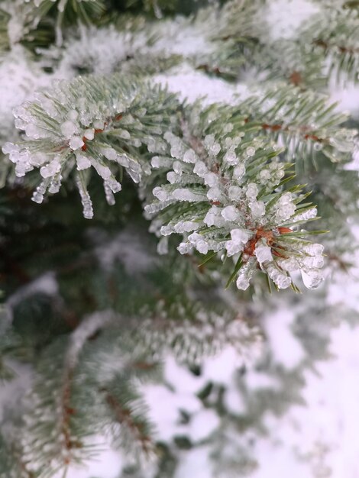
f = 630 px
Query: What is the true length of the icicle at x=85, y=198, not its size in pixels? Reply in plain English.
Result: I'd put the icicle at x=85, y=198 at 1.8 cm.
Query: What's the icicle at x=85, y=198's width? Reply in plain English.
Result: Something like 0.4 cm.
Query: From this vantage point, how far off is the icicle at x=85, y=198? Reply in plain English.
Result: Maybe 26.3 cm.
